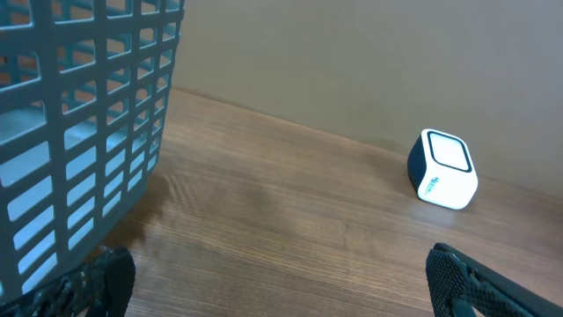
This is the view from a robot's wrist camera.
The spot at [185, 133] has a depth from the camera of 48 centimetres.
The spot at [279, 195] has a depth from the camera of 40 centimetres.
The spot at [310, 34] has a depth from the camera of 54 centimetres.
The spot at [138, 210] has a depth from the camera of 31 centimetres.
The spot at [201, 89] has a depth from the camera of 62 centimetres.
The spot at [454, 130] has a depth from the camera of 59 centimetres.
